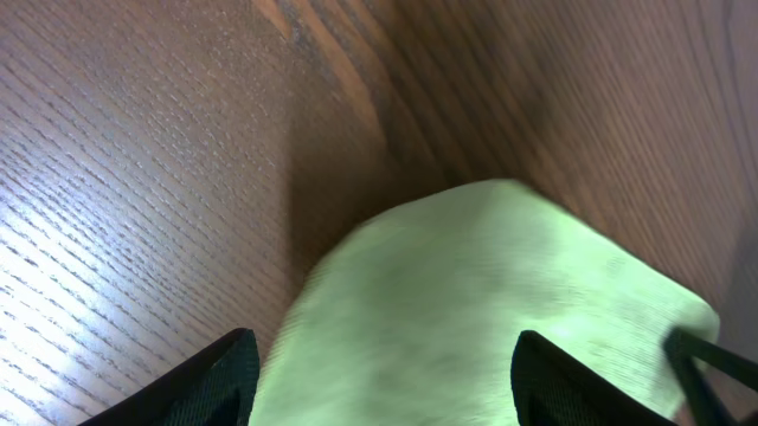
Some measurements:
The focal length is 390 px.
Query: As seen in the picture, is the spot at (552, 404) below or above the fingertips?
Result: below
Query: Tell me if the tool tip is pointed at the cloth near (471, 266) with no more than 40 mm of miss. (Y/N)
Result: N
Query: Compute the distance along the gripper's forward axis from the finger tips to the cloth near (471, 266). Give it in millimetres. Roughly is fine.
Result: 105 mm
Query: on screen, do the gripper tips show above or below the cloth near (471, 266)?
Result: below
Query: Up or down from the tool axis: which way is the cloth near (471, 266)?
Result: down
